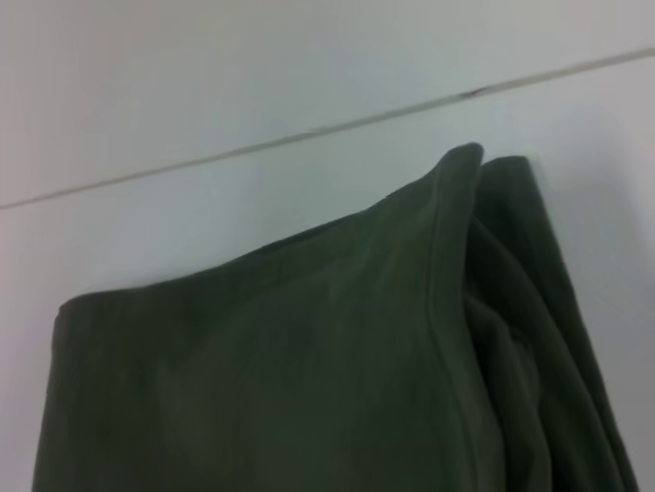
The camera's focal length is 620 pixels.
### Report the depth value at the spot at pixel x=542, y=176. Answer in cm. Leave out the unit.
27.4

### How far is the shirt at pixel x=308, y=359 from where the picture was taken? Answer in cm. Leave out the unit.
28.5

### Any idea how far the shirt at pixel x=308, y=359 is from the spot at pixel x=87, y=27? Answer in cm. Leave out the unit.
36.3

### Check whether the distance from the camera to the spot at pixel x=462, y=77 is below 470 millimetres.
Yes

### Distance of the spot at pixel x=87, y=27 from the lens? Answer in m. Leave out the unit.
0.499

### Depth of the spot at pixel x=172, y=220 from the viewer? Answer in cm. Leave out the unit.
36.5

